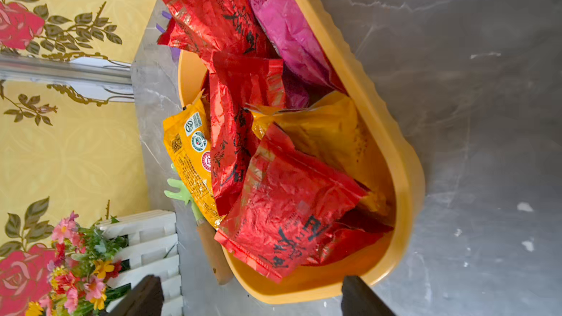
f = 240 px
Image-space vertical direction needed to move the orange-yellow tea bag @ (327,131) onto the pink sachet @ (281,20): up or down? Up
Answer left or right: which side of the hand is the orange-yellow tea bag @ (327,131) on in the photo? Right
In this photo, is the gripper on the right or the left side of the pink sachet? Left
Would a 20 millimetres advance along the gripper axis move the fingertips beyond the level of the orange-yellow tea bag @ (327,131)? No
